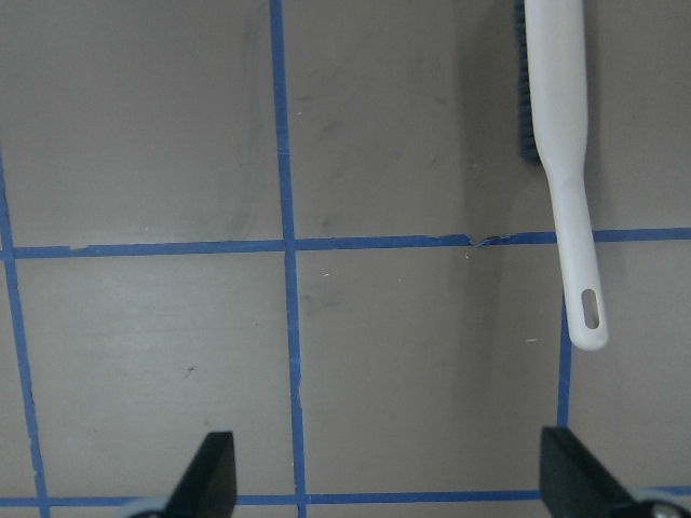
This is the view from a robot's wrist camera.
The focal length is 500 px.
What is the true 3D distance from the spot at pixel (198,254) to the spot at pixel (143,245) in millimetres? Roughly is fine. 48 mm
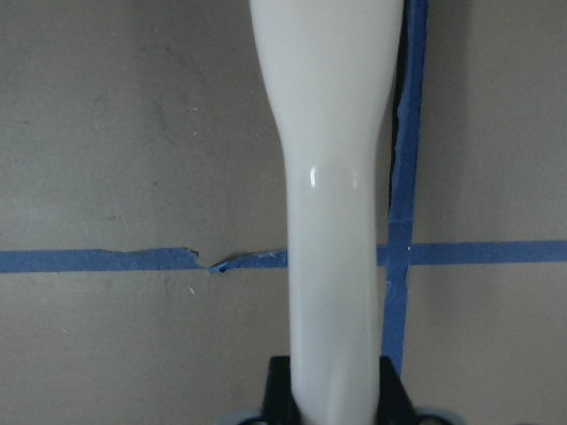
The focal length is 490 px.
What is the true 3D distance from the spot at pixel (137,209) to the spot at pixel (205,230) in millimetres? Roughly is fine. 28 mm
